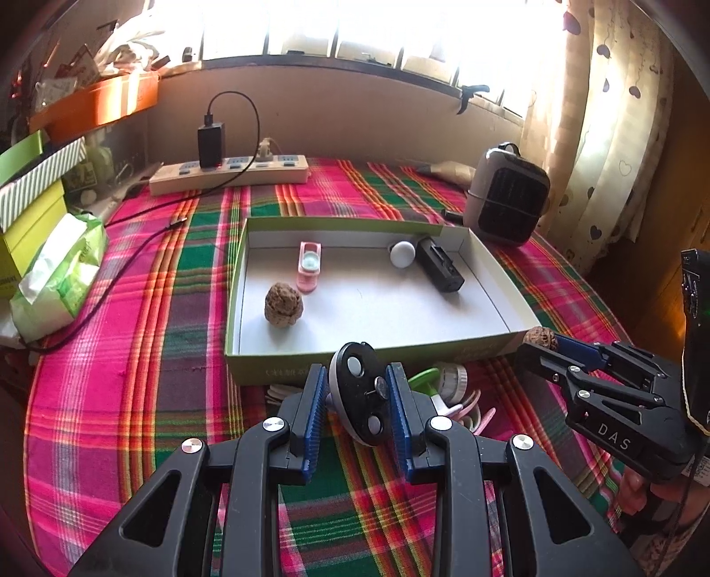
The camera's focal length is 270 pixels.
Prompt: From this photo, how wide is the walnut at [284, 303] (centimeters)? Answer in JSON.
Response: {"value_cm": 2.6}

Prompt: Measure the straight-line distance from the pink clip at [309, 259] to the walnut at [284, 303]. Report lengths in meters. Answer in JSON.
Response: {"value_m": 0.054}

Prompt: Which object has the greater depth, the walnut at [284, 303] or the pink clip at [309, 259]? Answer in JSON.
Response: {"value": "pink clip"}

